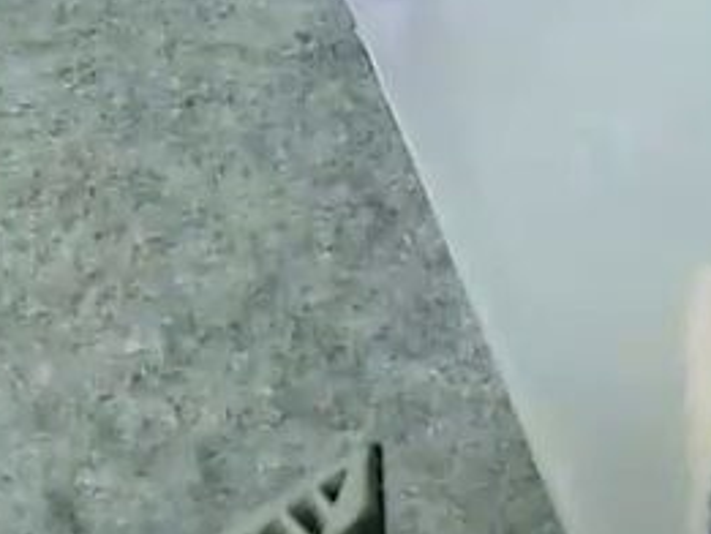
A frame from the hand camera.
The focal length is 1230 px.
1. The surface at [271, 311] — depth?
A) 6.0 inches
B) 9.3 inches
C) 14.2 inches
B) 9.3 inches
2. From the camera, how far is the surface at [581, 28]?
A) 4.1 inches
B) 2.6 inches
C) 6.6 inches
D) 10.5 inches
D) 10.5 inches
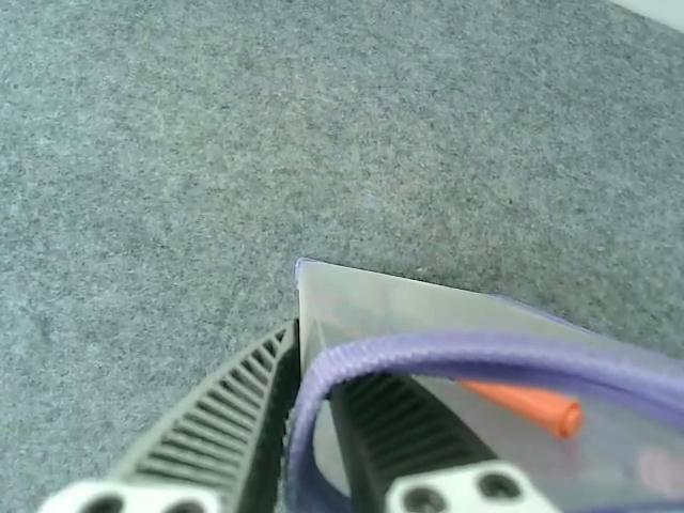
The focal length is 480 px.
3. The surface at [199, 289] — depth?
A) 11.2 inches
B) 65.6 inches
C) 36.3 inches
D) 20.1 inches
A) 11.2 inches
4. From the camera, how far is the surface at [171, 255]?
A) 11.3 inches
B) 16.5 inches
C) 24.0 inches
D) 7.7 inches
A) 11.3 inches
